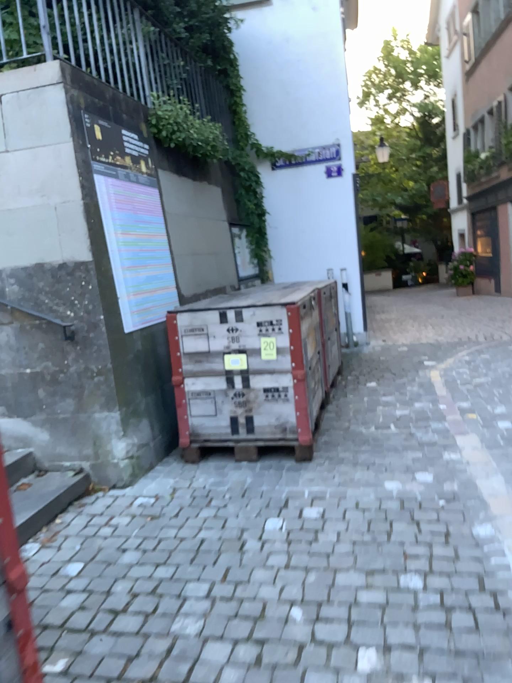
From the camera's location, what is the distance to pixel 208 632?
1.92m

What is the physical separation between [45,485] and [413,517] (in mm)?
1922

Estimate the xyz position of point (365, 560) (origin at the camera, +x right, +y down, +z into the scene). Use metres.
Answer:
(0.44, 0.90, 2.27)

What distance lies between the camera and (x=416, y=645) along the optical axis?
1.78m

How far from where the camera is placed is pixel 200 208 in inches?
193

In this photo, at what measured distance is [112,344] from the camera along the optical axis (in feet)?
10.7

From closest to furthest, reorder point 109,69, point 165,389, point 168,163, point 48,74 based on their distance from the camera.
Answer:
point 48,74 → point 165,389 → point 109,69 → point 168,163

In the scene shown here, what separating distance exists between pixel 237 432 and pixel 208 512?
2.30 ft

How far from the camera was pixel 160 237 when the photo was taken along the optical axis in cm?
400

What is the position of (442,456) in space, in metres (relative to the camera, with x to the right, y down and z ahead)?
(1.08, 0.70, 3.28)

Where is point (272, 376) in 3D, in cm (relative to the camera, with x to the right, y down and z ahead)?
(10, 25, 335)

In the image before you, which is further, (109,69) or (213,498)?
(109,69)

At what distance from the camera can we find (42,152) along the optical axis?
315 centimetres

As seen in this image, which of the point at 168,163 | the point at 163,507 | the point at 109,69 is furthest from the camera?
the point at 168,163

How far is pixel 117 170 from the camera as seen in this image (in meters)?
3.57

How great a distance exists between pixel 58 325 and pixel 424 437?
7.65ft

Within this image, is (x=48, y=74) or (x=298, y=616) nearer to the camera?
(x=298, y=616)

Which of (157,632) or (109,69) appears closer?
(157,632)

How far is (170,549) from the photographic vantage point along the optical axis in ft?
8.17

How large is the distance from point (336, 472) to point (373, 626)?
1.33m

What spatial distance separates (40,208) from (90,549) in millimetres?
1846

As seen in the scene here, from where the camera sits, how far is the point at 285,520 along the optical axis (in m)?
2.67

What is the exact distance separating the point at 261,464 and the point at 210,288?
1928 mm
